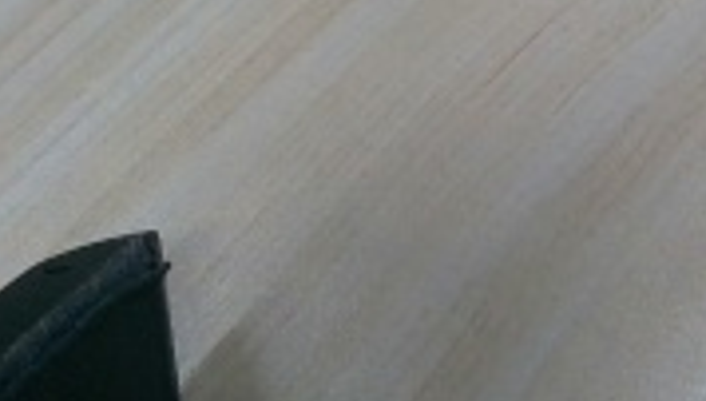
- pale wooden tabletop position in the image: [616, 133]
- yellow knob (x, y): no yellow knob visible
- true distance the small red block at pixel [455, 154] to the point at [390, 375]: not found
